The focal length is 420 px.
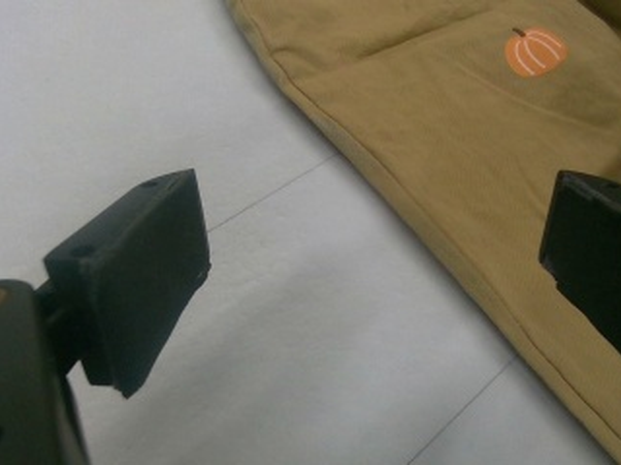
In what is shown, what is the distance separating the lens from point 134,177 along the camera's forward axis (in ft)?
0.50

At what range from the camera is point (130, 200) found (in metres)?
0.08

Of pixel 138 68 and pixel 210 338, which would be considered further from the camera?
pixel 138 68

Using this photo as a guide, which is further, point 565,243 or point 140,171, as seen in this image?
point 140,171

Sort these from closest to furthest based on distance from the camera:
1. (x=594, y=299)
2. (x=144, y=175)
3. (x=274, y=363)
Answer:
1. (x=594, y=299)
2. (x=274, y=363)
3. (x=144, y=175)

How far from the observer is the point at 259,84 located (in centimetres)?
17.4

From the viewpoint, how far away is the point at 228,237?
0.14 metres

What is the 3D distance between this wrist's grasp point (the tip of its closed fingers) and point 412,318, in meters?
0.05

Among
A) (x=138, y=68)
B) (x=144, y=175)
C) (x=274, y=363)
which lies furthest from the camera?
(x=138, y=68)

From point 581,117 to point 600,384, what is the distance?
0.11 metres

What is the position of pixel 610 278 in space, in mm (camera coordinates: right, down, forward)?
(56, 9, 74)

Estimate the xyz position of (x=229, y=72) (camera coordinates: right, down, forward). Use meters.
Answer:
(-0.033, -0.066, 0.176)

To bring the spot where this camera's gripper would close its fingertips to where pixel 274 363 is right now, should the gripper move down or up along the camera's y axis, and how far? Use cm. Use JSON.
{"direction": "down", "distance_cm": 4.4}

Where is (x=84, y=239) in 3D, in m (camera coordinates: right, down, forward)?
(-0.037, 0.001, 0.071)

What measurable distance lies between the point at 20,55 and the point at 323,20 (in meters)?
0.12

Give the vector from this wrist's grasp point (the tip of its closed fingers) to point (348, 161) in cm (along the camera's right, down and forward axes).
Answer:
(0.1, -2.2, 5.2)

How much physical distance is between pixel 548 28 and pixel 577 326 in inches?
5.37

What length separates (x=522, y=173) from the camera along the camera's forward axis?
157 millimetres

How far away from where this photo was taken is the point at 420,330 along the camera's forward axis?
5.20 inches

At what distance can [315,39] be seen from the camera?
181mm

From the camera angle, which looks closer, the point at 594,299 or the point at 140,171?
the point at 594,299

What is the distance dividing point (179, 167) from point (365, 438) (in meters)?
0.11

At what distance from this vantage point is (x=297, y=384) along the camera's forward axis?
125 millimetres

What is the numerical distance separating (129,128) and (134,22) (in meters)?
0.06

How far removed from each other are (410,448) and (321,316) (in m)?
0.05

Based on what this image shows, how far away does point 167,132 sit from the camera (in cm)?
16.2

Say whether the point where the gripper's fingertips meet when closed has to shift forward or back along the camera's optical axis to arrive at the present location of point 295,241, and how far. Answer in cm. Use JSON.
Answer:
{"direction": "forward", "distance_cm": 3.8}
